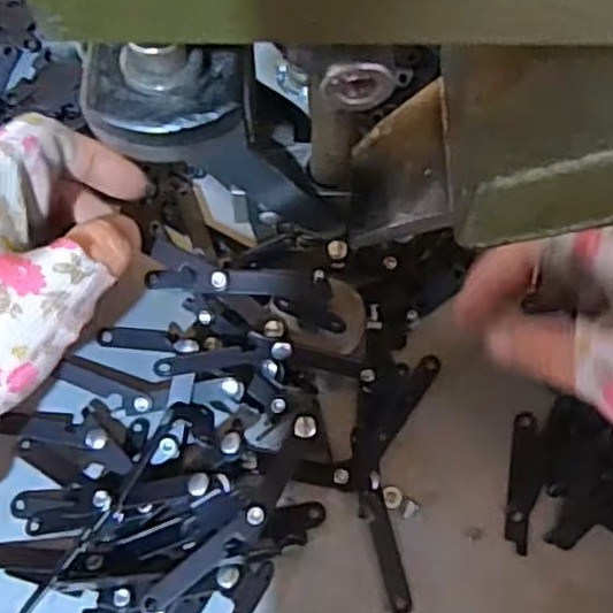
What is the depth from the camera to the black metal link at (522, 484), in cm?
29.5
